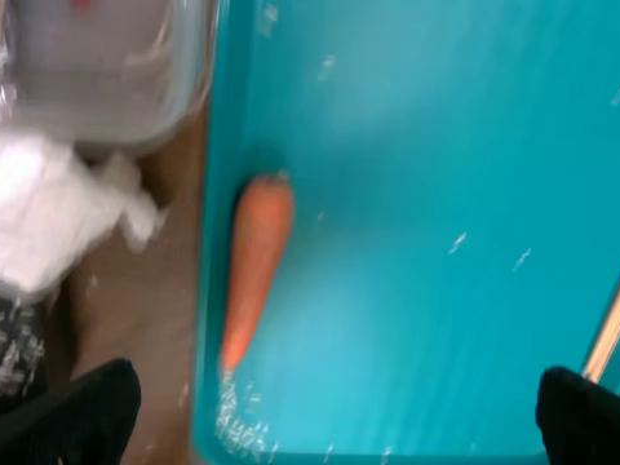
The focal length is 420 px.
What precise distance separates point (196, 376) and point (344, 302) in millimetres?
103

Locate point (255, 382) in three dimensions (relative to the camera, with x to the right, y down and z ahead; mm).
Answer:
(-37, 102, 286)

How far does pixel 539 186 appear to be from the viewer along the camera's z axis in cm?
24.3

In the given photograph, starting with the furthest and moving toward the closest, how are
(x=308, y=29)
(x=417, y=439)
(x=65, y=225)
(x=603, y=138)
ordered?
(x=417, y=439)
(x=603, y=138)
(x=308, y=29)
(x=65, y=225)

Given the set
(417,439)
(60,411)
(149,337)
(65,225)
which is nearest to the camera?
(60,411)

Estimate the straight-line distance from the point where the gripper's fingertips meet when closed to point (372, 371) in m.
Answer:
0.206

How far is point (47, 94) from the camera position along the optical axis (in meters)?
0.205

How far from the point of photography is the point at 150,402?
29.3 centimetres

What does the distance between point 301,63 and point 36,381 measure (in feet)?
0.839

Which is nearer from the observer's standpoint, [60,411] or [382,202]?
[60,411]

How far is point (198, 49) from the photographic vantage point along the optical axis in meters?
0.204

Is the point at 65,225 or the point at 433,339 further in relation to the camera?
the point at 433,339

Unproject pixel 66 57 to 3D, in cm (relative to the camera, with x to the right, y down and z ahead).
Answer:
(-11.7, -8.4, 21.0)

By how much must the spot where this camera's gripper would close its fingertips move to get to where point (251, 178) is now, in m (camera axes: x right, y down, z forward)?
(-0.038, -0.063, 0.139)

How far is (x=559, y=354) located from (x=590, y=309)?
0.040m

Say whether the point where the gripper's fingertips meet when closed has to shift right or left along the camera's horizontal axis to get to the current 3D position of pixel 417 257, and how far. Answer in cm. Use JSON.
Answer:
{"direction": "right", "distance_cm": 6.1}

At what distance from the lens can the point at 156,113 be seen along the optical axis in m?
0.216

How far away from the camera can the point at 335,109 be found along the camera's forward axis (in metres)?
0.223

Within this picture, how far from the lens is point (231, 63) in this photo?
0.679 feet

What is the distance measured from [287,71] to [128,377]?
0.551ft

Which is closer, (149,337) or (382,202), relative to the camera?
(382,202)

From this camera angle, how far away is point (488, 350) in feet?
0.938

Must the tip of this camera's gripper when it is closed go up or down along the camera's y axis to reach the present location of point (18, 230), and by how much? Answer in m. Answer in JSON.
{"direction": "up", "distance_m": 0.035}

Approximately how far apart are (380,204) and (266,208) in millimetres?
69

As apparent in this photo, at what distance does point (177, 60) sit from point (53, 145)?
7.4cm

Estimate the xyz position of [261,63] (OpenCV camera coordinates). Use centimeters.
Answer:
(-2.4, -8.5, 21.3)

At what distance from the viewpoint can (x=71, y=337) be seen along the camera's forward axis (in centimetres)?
26.4
